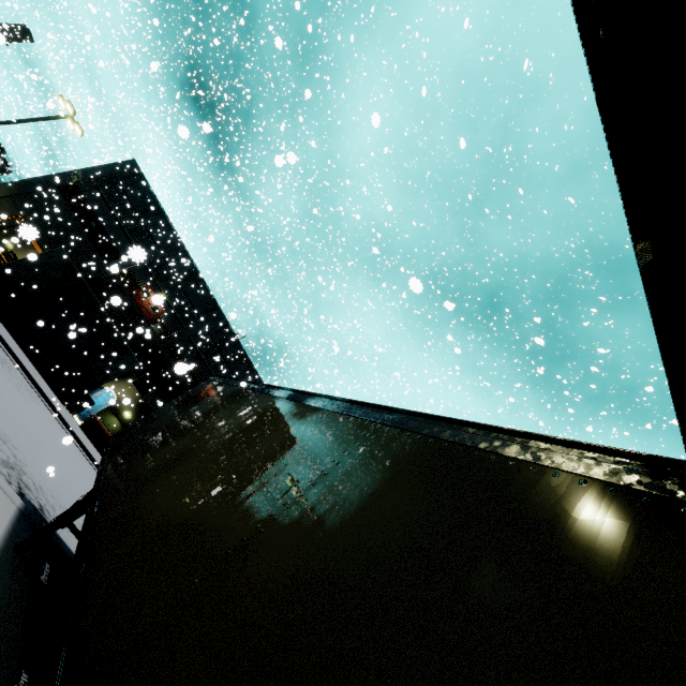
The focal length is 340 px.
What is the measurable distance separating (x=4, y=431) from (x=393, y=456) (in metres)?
11.4

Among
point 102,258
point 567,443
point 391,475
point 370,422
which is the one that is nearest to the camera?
point 567,443

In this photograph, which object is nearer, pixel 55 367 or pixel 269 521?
pixel 269 521

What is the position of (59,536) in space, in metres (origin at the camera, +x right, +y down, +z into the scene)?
(-6.35, 4.34, 7.69)

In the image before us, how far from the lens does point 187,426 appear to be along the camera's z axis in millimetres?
5891

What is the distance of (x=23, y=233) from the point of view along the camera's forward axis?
3.13 m

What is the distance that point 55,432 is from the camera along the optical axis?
50.2ft

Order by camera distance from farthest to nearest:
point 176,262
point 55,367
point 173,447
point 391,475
point 176,262
point 55,367
point 173,447
point 391,475

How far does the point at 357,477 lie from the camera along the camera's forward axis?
2441mm

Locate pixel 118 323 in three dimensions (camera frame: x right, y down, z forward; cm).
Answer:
(-2012, -178, 3073)

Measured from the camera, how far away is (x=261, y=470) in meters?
3.21

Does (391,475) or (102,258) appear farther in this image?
(102,258)

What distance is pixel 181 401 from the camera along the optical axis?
8.21m

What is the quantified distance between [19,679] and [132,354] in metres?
24.0

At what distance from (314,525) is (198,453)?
2.74 metres

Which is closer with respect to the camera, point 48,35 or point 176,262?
point 48,35

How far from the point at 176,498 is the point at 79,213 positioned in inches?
1419

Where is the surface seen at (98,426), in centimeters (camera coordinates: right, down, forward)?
(-1619, 549, 2267)

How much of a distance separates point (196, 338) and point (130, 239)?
35.3 feet

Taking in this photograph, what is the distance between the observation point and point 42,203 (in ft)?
92.8

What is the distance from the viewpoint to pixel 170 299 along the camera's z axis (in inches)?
1323

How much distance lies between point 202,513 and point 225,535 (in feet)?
1.86

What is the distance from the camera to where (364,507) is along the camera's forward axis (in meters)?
2.13
